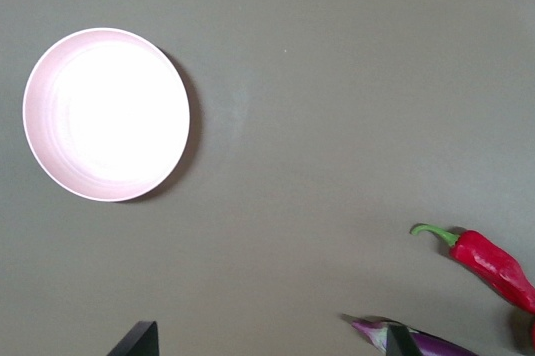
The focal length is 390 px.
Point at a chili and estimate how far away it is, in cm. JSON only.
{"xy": [472, 250], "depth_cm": 43.7}
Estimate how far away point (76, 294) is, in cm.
49.4
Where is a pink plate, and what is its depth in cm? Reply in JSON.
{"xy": [106, 106], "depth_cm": 46.4}
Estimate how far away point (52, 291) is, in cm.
49.5
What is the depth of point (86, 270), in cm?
49.0
